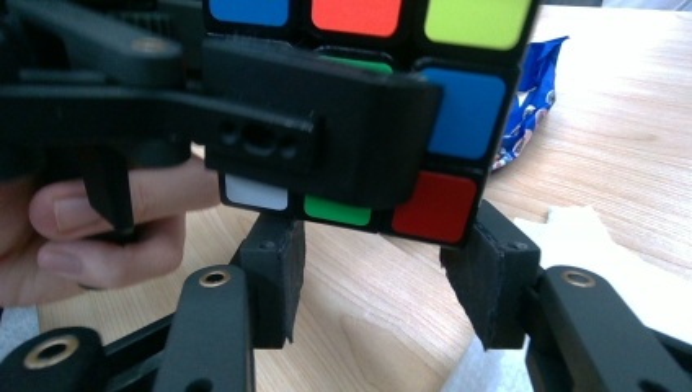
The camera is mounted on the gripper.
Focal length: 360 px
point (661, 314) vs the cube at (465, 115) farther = Point (661, 314)
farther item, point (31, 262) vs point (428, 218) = Point (31, 262)
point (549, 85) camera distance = 244 millimetres
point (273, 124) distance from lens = 46 millimetres
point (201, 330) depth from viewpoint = 61 millimetres
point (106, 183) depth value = 69 millimetres
